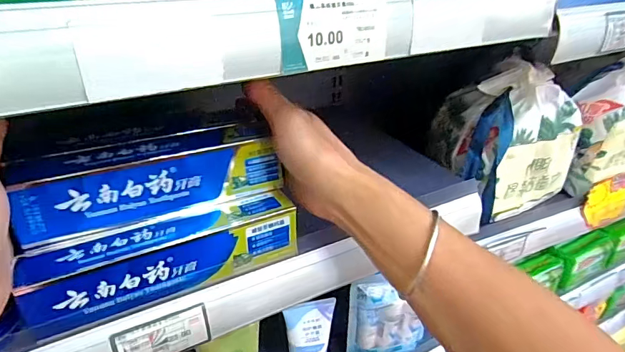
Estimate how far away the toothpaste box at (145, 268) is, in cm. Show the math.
Endpoints: (16, 302), (297, 227)
Actual span: about 21.0 cm
Span in pixels = sqrt((297 - 16)^2 + (302 - 227)^2) = 291 px
Focal length: about 430 px
Distance from the camera = focal length * actual span / span in pixels = 430 * 21.0 / 291 = 31.0 cm
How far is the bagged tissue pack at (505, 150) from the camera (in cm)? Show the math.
Endpoints: (432, 157), (551, 69)
Actual span: about 17.3 cm
Span in pixels = sqrt((551 - 432)^2 + (157 - 69)^2) = 148 px
Distance from the camera = focal length * actual span / span in pixels = 430 * 17.3 / 148 = 50.3 cm
